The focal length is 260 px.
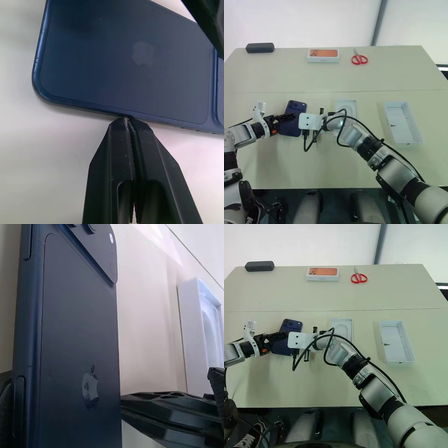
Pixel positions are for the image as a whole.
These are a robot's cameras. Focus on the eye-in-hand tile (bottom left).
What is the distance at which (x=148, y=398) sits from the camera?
0.15 m

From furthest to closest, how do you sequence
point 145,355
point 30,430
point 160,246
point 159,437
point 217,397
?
point 160,246
point 145,355
point 159,437
point 217,397
point 30,430

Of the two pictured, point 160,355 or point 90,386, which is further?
point 160,355

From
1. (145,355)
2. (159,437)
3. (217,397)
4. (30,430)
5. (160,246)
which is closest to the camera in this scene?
(30,430)

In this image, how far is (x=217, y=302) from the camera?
0.38m

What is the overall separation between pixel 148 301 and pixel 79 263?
0.12m

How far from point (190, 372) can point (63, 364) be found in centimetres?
20.2

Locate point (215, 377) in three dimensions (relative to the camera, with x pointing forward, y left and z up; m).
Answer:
(0.101, -0.040, -0.016)

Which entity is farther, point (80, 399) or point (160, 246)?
point (160, 246)

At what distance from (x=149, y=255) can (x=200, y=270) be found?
169mm

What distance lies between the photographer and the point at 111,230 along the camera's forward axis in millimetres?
165

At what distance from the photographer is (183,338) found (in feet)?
0.92

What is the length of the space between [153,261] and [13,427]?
22.3 cm

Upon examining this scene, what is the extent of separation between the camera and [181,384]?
260 millimetres

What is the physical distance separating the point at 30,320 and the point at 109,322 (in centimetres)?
7.0

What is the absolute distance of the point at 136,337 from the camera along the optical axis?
20.0 cm

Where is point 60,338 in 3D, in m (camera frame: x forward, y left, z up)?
(0.095, 0.019, -0.001)

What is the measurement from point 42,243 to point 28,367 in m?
0.05

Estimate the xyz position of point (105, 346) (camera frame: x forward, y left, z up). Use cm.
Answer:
(13.8, 0.3, -0.6)

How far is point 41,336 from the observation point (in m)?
0.08

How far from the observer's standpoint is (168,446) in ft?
0.46

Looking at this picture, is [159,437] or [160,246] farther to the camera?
[160,246]

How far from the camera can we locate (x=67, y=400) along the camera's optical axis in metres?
0.09
